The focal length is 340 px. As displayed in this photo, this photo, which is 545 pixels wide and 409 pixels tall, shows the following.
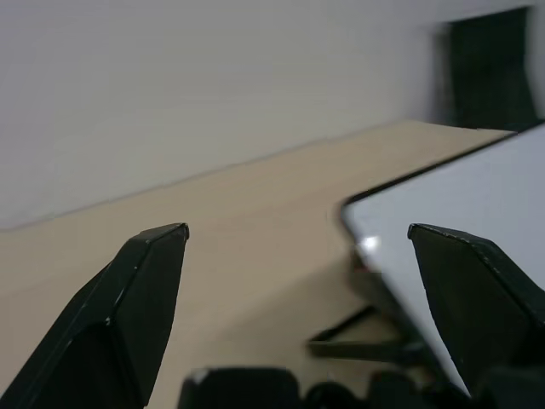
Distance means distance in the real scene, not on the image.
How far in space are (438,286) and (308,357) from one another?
193 millimetres

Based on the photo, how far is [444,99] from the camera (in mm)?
872

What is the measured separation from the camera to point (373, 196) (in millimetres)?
212

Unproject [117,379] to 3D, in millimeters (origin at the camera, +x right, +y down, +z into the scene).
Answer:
(-30, 33, 65)

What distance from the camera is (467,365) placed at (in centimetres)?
7.5

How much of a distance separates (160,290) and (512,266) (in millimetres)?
78

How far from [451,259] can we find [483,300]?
1.4 cm

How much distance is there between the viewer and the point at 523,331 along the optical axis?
0.200 ft

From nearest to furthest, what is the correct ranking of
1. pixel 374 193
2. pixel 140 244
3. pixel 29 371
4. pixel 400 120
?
pixel 29 371 → pixel 140 244 → pixel 374 193 → pixel 400 120

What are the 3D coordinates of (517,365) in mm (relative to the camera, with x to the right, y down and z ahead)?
(47, 30, 63)

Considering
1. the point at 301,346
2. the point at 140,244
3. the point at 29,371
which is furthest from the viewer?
the point at 301,346

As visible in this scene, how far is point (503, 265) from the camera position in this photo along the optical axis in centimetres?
7.0

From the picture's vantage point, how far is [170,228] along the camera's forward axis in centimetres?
9.0

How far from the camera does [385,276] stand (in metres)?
0.182

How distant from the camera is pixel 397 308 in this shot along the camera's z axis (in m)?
0.173

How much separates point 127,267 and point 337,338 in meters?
0.236

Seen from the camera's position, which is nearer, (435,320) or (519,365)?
(519,365)

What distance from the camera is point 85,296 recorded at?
63 mm

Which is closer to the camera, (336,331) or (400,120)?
(336,331)

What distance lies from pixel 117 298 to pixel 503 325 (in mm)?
75

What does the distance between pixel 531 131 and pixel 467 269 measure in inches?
11.82

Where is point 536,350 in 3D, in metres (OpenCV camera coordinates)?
(0.048, 0.026, 0.059)

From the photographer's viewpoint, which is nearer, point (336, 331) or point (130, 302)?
point (130, 302)
